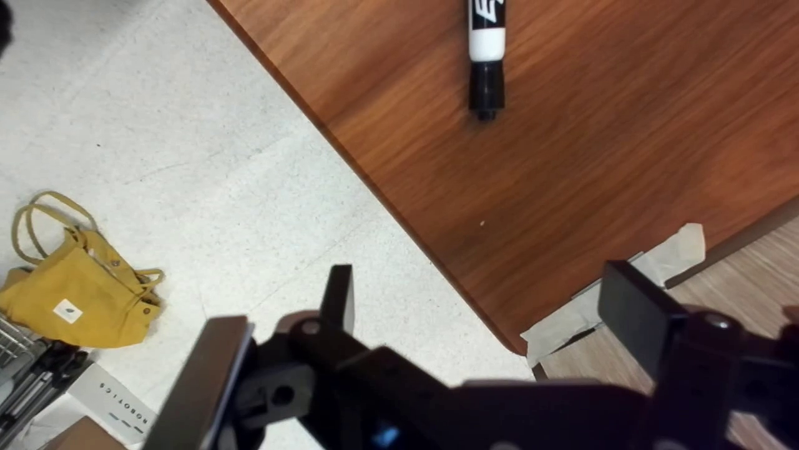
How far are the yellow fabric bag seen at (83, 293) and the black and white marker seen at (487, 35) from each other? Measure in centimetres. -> It's about 115.8 cm.
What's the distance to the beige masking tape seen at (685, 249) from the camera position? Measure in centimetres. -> 25.8 cm from the camera.
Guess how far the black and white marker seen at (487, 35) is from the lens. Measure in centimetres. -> The camera is 21.3 cm from the black and white marker seen at (487, 35).
